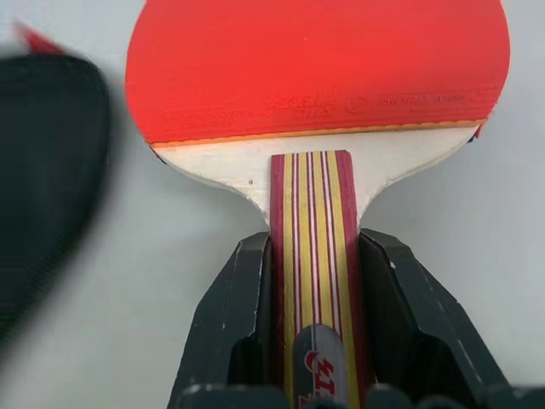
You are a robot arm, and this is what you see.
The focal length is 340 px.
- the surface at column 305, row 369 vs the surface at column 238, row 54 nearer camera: surface at column 305, row 369
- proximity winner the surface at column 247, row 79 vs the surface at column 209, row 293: surface at column 209, row 293
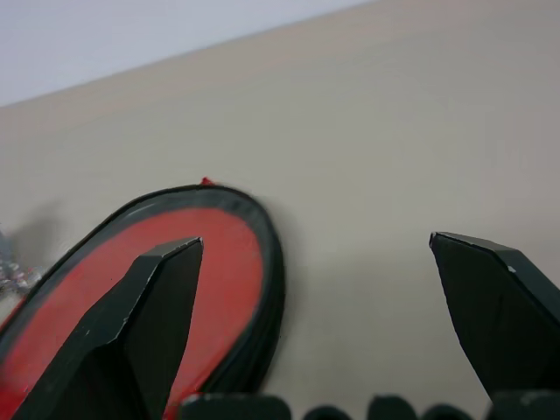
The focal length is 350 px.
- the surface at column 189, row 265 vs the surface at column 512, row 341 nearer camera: surface at column 512, row 341
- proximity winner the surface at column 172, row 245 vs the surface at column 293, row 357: surface at column 172, row 245
